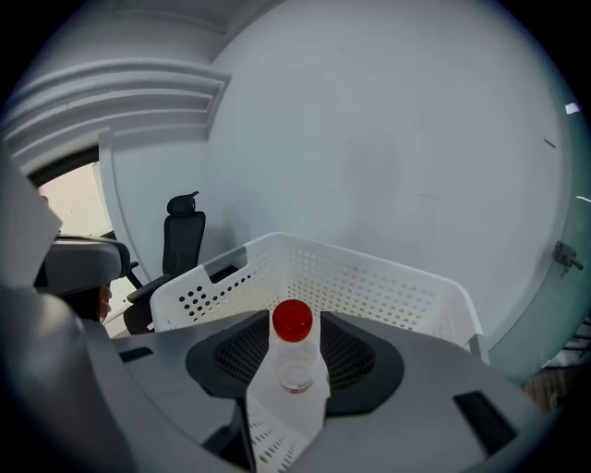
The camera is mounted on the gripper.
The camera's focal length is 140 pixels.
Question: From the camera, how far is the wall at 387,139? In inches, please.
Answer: approximately 16.5 inches

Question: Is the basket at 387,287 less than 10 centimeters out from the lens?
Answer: no

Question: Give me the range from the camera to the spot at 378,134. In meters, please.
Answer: approximately 0.430 meters

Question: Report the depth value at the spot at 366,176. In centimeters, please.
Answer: approximately 52.9 centimeters

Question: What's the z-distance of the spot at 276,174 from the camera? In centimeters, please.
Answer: approximately 79.9 centimeters

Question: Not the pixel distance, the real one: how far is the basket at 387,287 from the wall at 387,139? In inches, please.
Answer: approximately 22.4 inches

